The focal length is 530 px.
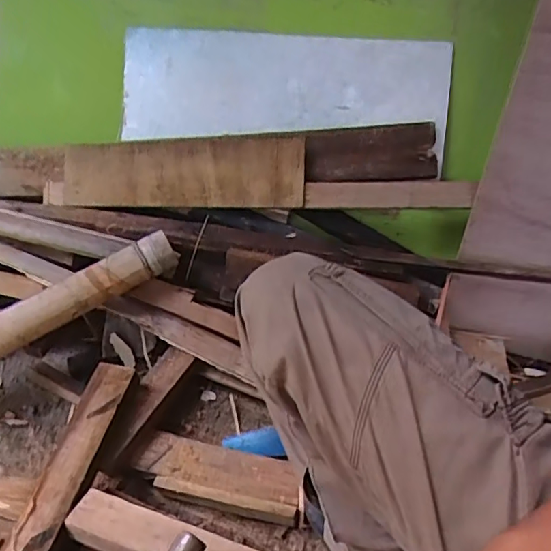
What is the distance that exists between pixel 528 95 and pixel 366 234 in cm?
33.6

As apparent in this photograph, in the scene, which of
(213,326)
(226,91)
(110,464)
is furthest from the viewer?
(226,91)

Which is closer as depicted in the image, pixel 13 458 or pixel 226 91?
pixel 13 458

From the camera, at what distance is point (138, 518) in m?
0.672

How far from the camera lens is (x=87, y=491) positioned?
27.48 inches

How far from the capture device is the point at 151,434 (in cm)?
80.2

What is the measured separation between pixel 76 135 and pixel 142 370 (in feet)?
2.005

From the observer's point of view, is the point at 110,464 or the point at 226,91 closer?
the point at 110,464

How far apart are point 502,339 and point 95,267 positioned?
70.4 cm

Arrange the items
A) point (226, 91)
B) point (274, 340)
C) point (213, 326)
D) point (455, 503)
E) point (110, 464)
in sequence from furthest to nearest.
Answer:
point (226, 91) > point (213, 326) > point (110, 464) > point (274, 340) > point (455, 503)

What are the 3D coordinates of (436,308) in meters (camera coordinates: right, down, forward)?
(0.280, 0.058, 0.931)

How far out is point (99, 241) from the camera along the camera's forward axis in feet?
2.975

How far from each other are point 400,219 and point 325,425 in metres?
0.596

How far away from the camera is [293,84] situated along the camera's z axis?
96.6cm

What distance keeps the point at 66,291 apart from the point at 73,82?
534mm

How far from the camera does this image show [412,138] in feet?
3.107

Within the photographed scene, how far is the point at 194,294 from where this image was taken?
89.3 centimetres

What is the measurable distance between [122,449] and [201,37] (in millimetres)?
735

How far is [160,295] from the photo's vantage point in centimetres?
87.7

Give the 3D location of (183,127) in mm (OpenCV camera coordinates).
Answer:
(-173, -276, 1000)

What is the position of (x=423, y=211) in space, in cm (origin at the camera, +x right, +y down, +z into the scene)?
(26.2, -11.4, 94.4)

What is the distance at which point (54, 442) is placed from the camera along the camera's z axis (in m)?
0.847

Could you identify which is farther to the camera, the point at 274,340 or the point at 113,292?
the point at 113,292
